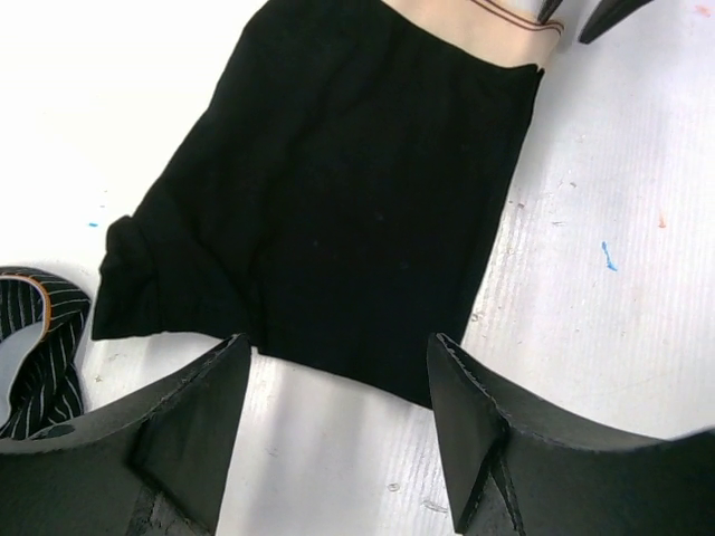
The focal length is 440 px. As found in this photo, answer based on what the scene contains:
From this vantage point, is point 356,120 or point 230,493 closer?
point 230,493

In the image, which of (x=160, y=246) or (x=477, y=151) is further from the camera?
(x=477, y=151)

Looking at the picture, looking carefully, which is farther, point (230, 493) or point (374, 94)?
point (374, 94)

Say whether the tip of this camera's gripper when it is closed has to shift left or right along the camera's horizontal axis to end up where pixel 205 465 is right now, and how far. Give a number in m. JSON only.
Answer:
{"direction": "left", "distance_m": 0.030}

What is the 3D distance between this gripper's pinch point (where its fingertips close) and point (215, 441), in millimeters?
52

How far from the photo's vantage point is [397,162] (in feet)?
0.74

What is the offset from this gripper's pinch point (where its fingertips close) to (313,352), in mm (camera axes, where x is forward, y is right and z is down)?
(66, -17, 15)

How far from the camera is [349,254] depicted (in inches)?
8.66

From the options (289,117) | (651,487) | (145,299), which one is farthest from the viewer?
(289,117)

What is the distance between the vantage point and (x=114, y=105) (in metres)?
0.23

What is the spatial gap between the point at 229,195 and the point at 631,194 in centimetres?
21.3

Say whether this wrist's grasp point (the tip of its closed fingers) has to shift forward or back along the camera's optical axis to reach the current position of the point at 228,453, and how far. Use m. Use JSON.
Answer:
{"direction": "back", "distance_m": 0.026}

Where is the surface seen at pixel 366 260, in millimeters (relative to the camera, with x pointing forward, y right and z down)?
(220, 1, -5)

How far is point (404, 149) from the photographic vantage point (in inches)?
8.91

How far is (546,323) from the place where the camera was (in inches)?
8.80

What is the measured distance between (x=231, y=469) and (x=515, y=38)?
0.27m

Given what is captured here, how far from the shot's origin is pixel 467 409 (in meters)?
0.10

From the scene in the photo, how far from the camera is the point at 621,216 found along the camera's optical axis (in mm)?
233

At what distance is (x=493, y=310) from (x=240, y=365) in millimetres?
137

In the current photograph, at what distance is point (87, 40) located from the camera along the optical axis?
23.2 centimetres

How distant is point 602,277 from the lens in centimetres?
22.8

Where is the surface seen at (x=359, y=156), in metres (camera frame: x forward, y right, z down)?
(0.225, -0.003, -0.059)

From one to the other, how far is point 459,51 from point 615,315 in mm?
163

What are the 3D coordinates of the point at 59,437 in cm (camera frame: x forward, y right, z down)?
(6.7, -4.8, 2.6)

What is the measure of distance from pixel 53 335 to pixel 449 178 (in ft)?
0.68

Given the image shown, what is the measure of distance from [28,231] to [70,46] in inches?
4.04

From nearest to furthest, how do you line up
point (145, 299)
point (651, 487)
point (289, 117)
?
point (651, 487) < point (145, 299) < point (289, 117)
